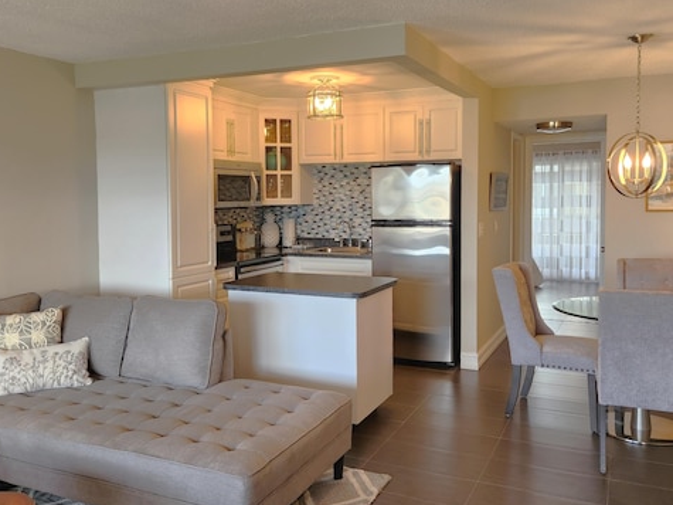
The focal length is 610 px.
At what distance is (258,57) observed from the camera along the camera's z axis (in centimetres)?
354

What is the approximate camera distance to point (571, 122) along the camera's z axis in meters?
5.36

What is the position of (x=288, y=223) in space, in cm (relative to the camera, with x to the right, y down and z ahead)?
(-49, -30, 621)

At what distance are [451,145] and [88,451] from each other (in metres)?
3.72

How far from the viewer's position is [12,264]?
3.79 meters

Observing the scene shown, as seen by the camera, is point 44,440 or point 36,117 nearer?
point 44,440

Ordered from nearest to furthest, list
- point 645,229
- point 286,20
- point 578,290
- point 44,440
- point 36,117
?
point 44,440 → point 286,20 → point 36,117 → point 645,229 → point 578,290

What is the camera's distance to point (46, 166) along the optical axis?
13.1ft

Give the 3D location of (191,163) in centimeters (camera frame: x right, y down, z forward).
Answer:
(-103, -64, 430)

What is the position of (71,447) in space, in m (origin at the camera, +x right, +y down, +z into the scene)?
(-1.10, 0.81, 2.55)

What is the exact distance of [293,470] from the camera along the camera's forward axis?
253 cm

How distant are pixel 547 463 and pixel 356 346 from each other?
1.17 m

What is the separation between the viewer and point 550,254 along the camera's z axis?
9924mm

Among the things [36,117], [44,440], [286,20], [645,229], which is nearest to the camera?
[44,440]

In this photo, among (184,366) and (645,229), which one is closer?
(184,366)

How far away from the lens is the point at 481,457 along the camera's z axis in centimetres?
332

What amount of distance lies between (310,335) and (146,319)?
936 mm

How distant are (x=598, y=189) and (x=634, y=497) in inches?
291

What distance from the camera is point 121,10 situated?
293cm

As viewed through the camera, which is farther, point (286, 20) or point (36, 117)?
point (36, 117)

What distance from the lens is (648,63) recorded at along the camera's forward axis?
13.8 ft

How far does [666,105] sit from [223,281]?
369cm

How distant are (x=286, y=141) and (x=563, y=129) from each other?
2608mm
